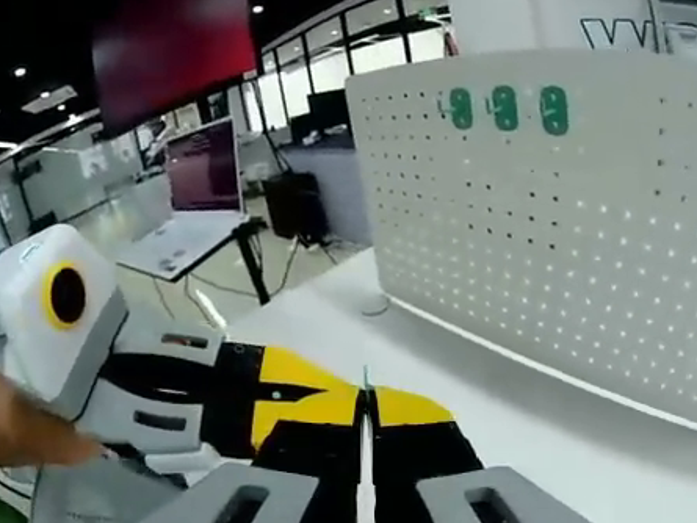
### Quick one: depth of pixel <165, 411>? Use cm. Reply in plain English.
The range from the camera to pixel <165, 411> is 11.5 cm.

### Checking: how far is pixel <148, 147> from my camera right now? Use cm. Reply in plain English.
Pixel <148, 147> has a depth from the camera of 423.5 cm.

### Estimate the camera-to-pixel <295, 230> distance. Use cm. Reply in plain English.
In this image, the depth of pixel <295, 230> is roughly 274.9 cm.

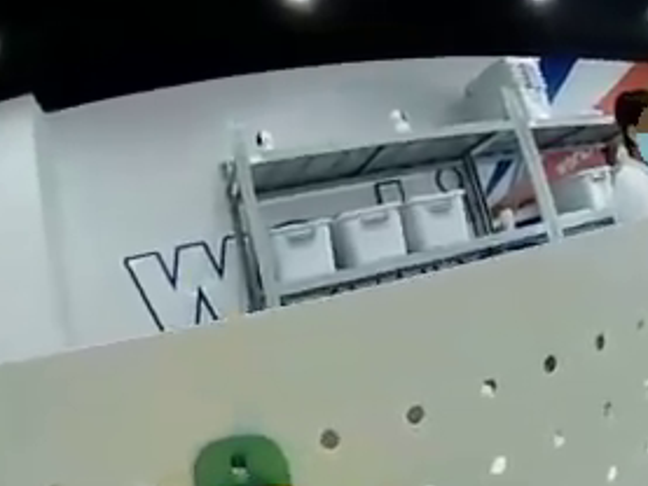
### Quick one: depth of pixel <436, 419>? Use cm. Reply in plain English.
The range from the camera to pixel <436, 419> is 13.4 cm.

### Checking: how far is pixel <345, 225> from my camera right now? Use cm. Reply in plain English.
Pixel <345, 225> has a depth from the camera of 215.0 cm.

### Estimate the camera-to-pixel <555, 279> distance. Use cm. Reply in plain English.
In this image, the depth of pixel <555, 279> is roughly 15.2 cm.

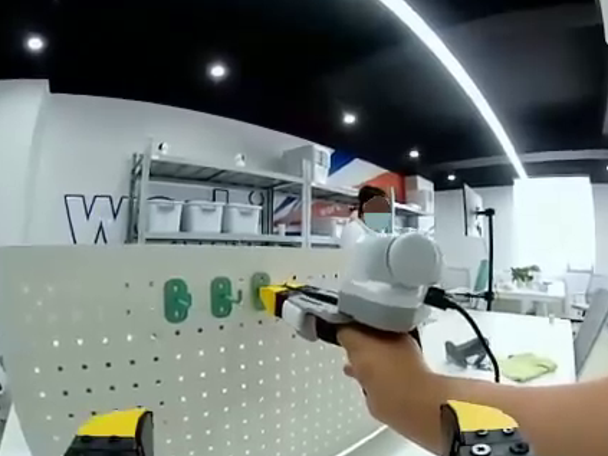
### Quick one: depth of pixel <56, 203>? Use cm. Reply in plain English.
The range from the camera to pixel <56, 203> is 187.8 cm.

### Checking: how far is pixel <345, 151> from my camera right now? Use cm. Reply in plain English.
Pixel <345, 151> has a depth from the camera of 428.7 cm.

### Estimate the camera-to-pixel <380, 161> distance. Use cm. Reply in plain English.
In this image, the depth of pixel <380, 161> is roughly 478.9 cm.

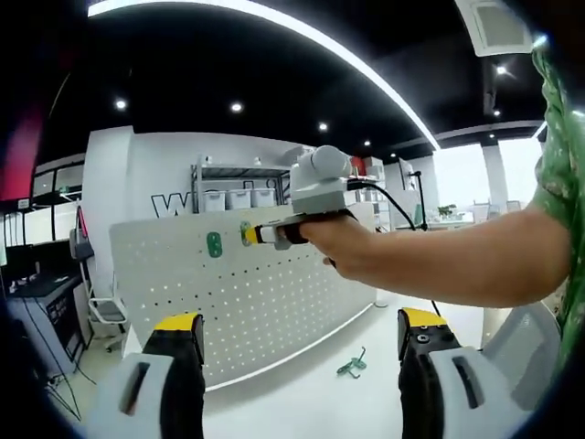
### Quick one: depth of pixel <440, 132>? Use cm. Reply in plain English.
The range from the camera to pixel <440, 132> is 358.0 cm.

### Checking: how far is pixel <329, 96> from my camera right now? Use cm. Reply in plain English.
Pixel <329, 96> has a depth from the camera of 259.2 cm.

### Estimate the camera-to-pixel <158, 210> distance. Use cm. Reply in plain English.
In this image, the depth of pixel <158, 210> is roughly 206.9 cm.

